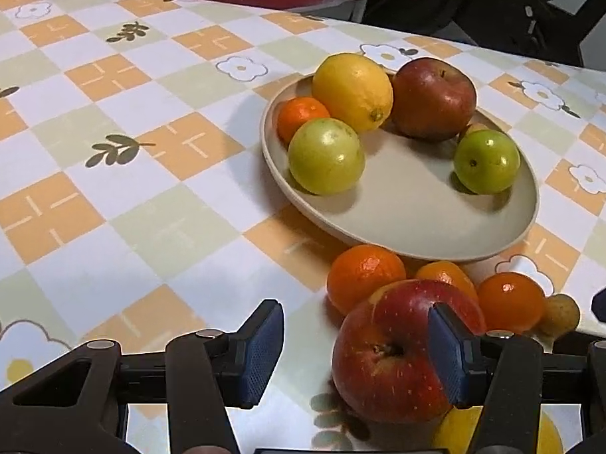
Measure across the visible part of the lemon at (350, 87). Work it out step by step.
Real span ≈ 5.9 cm
Opposite edges: (319, 67), (390, 112)
Span in pixels = √((390 − 319)² + (112 − 67)²) = 84 px
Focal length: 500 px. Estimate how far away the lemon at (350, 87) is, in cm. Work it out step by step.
Distance = focal length × real span / span in pixels = 500 × 5.9 / 84 = 35.1 cm
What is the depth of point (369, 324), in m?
0.196
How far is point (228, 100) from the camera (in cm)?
36.9
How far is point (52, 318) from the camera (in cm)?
20.7
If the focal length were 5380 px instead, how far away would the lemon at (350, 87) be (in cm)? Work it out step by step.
Distance = focal length × real span / span in pixels = 5380 × 5.9 / 84 = 377.9 cm
